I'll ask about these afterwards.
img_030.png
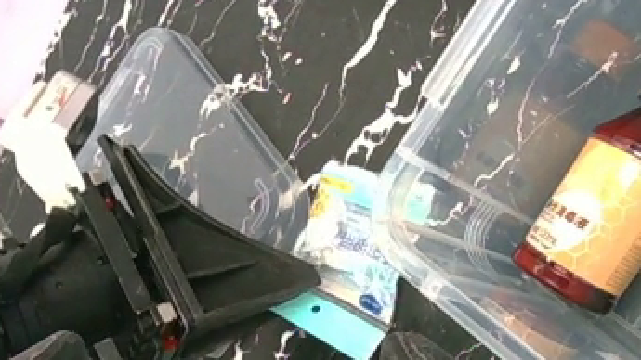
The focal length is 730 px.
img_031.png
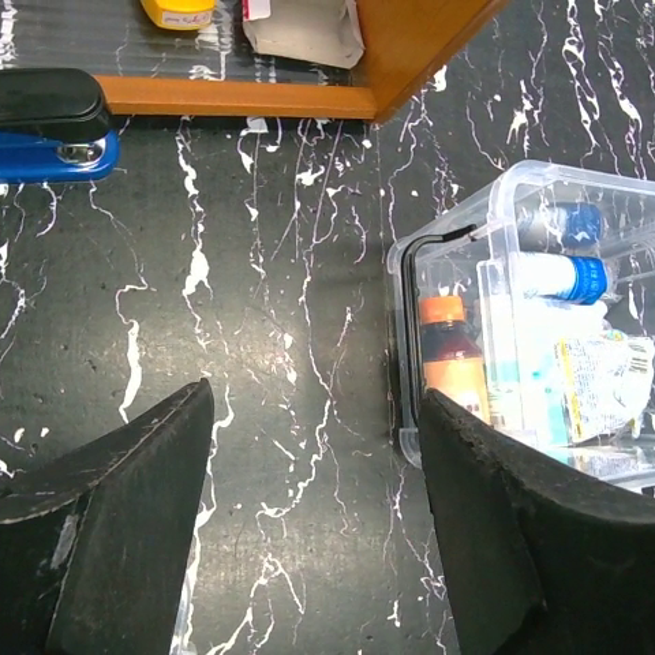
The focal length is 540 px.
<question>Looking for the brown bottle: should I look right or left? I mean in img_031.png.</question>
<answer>Right</answer>
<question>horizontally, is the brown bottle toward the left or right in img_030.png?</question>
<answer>Right</answer>
